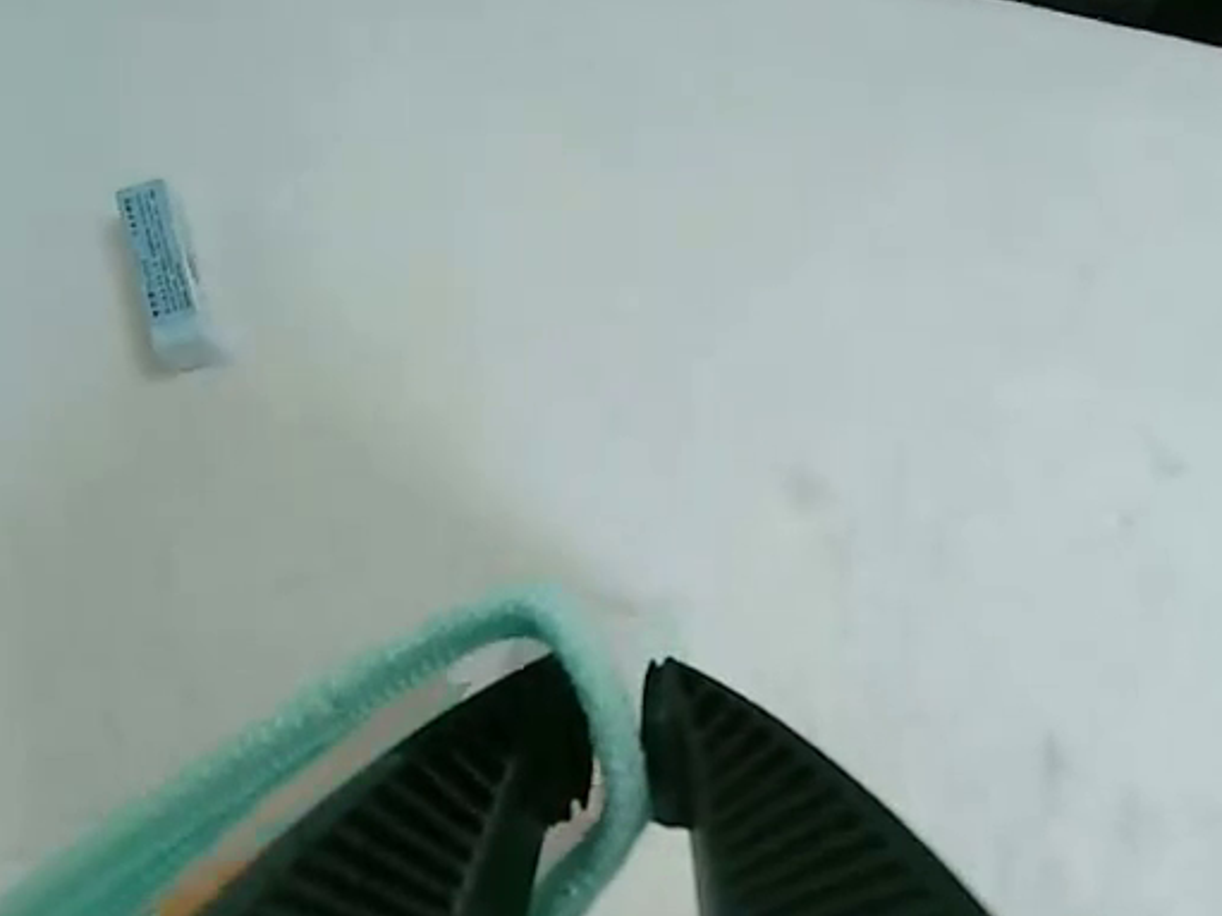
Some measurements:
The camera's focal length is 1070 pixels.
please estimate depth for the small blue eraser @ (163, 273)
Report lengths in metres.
0.337
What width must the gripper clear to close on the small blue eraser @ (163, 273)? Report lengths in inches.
0.7
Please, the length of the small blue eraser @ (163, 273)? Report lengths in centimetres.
6.3
